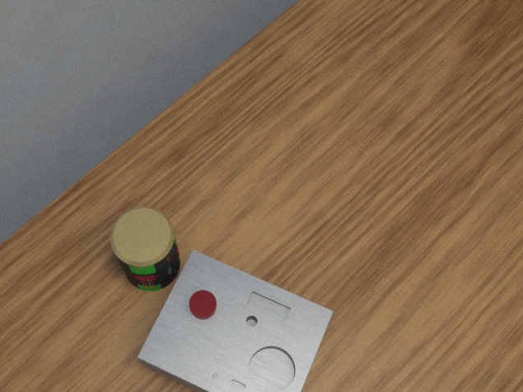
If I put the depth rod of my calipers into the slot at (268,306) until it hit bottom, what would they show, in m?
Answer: 0.007m
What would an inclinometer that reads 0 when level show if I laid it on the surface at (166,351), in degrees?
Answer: 0 deg
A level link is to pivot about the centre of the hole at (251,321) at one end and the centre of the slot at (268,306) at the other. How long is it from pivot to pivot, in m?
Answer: 0.027m
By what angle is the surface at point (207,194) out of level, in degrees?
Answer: 0 deg
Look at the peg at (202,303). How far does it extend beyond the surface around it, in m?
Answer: 0.013m
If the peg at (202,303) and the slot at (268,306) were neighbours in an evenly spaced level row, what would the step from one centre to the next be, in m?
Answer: 0.077m
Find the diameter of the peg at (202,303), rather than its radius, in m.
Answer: 0.032m
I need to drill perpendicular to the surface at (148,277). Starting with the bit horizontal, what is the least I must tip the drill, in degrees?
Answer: 0 deg
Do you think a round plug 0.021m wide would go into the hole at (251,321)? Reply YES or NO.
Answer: NO
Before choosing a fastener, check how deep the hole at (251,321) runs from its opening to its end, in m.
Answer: 0.020m
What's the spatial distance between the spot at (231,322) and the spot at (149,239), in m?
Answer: 0.136m
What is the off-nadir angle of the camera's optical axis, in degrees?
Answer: 24 deg
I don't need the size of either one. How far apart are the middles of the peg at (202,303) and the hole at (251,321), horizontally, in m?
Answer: 0.059m
